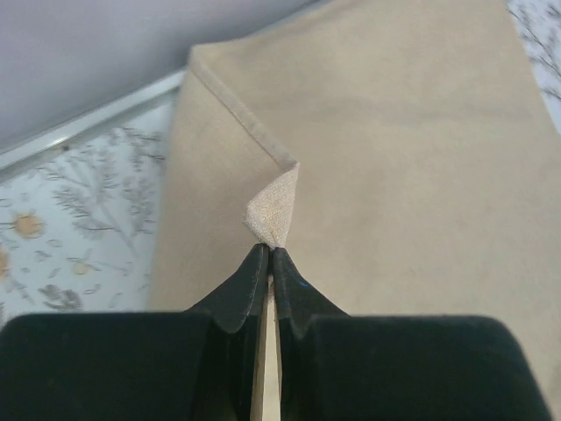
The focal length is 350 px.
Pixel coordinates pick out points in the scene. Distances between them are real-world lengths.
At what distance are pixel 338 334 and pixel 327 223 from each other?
25.3cm

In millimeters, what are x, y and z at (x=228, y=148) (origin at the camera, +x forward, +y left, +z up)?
(253, 33, 48)

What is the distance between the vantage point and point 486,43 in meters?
0.308

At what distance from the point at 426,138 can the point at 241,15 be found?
0.185 meters

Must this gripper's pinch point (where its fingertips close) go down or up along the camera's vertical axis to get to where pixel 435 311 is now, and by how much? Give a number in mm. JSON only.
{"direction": "down", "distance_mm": 67}

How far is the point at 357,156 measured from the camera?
0.945 feet

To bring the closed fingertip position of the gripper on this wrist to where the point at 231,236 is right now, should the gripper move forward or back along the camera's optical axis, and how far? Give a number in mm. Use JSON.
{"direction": "forward", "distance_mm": 81}

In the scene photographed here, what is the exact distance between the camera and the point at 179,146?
256 millimetres

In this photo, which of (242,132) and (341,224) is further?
(341,224)

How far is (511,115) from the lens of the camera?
0.312 meters

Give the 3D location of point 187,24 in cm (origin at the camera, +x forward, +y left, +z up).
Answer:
(25.2, 6.4, 14.0)

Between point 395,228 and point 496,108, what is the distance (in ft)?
0.485

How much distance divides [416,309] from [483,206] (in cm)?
11.1

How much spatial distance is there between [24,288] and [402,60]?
351mm

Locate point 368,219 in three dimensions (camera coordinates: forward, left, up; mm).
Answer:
(289, -80, -5)

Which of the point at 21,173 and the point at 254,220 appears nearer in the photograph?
the point at 254,220

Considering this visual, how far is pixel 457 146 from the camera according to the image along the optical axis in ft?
0.992

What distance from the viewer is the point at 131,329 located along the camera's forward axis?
33 millimetres

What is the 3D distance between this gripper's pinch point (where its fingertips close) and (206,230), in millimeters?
98

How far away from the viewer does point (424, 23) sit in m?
0.300

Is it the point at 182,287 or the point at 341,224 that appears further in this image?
the point at 341,224

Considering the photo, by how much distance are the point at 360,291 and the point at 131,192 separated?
7.83 inches

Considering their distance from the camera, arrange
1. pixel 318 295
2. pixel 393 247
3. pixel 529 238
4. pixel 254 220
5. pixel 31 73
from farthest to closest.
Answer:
1. pixel 529 238
2. pixel 393 247
3. pixel 31 73
4. pixel 254 220
5. pixel 318 295

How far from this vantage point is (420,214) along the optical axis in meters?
0.296

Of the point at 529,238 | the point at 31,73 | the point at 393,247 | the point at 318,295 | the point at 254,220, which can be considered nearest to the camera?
the point at 318,295

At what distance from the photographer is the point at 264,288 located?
9.8 centimetres

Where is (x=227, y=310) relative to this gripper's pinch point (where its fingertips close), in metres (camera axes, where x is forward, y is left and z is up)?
(-0.070, 0.009, -0.004)
